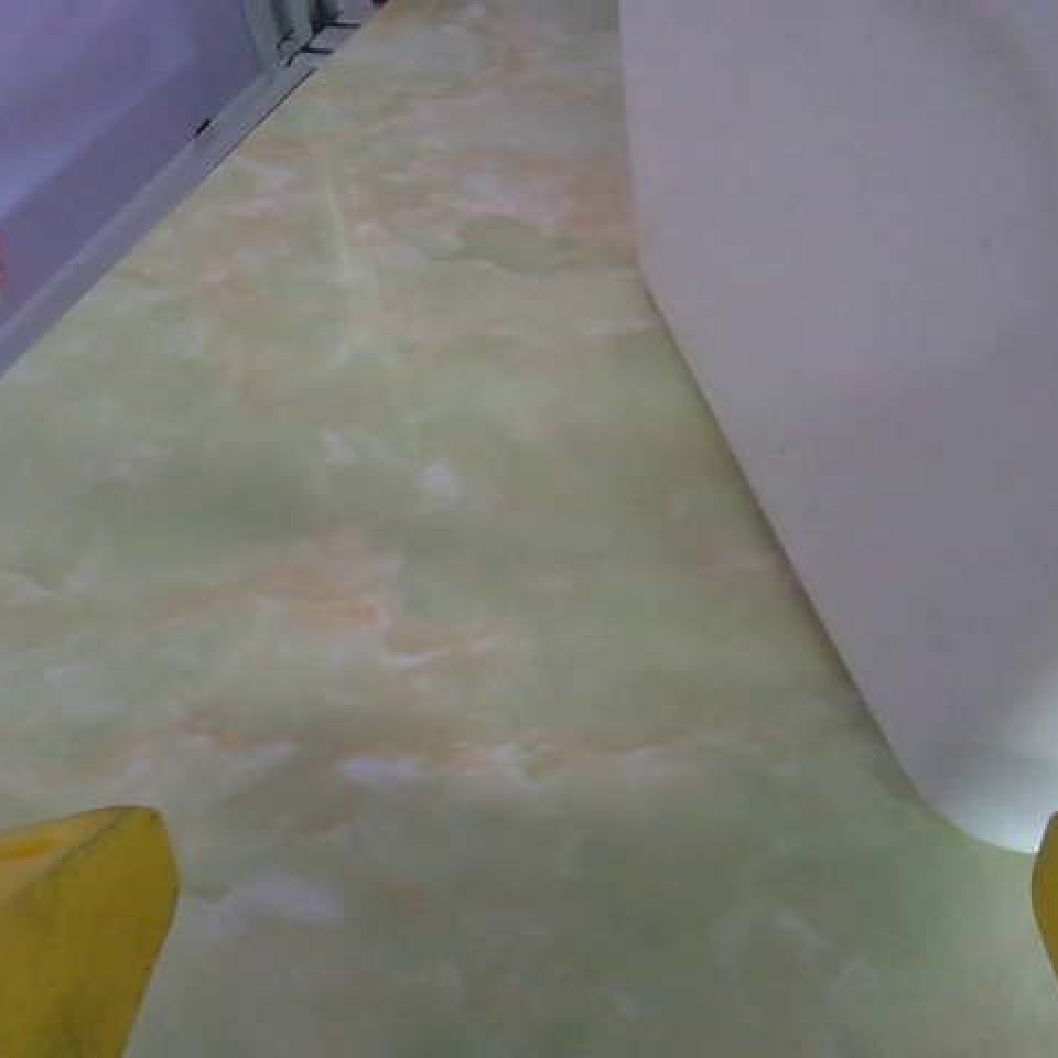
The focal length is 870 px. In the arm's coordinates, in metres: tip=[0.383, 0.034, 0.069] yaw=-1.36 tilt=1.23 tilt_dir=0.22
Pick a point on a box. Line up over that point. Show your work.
Box: at (944, 333)
Spot straight below the gripper: (608, 946)
Gap right in the image ≈ 0.038 m
Gap up in the image ≈ 0.041 m
Image right, in the arm's axes = (cos(yaw), sin(yaw)) = (cos(-1.36), sin(-1.36)) = (0.209, -0.978)
Image up, in the arm's axes = (-sin(yaw), cos(yaw)) = (0.978, 0.209)
Move = gap right * image right + gap up * image up = 0.038 * (0.209, -0.978) + 0.041 * (0.978, 0.209) = (0.048, -0.029) m
Goal = tip + move = (0.383, 0.034) + (0.048, -0.029) = (0.431, 0.005) m
Distance to move = sqrt(0.048^2 + (-0.029)^2) = 0.056 m
Lined up before the move (within 0.02 m)? 0.056 >= 0.02, so no
